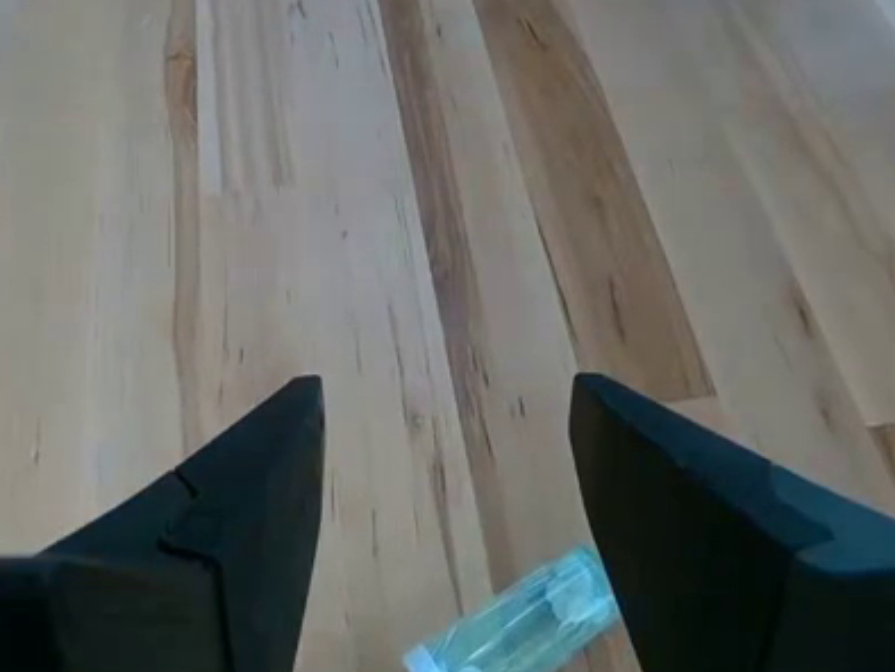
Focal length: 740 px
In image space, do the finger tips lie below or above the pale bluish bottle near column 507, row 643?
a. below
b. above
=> b
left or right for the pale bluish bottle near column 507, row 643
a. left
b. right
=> b
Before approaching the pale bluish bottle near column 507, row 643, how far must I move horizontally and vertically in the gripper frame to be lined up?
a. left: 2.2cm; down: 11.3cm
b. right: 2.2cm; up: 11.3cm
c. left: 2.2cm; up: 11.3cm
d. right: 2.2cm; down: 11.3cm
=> d
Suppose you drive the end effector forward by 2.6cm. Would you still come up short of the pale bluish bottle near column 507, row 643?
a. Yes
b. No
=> a
